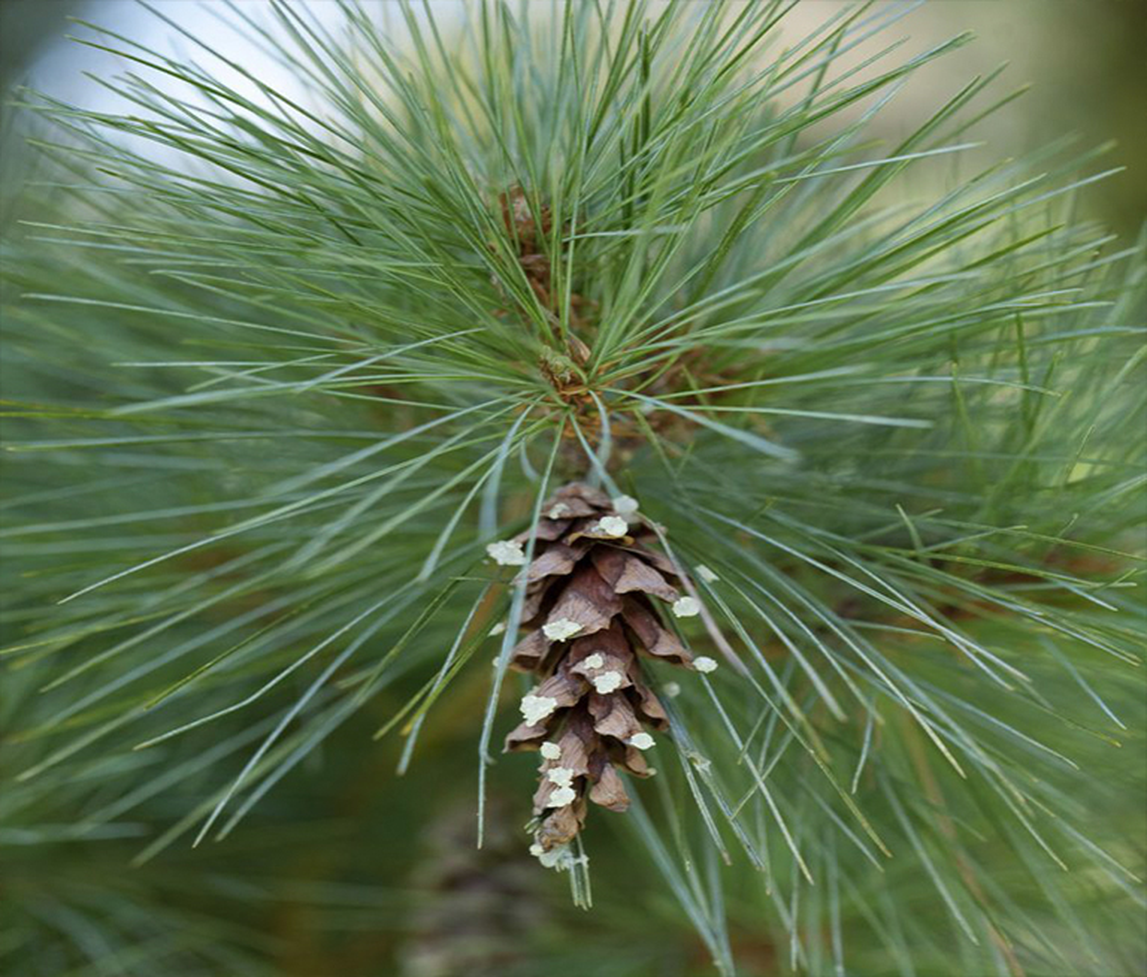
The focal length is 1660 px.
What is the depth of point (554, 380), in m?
0.53
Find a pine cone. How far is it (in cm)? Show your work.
Location: (592, 655)
Edge pixels: (571, 840), (604, 493)
Apparent size = √((604 − 571)² + (840 − 493)²) = 349 px
True size ≈ 10.5 cm
Distance = focal length × true size / apparent size = 1660 × 10.5 / 349 = 49.9 cm
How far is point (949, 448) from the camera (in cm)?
65.6
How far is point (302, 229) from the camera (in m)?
0.52
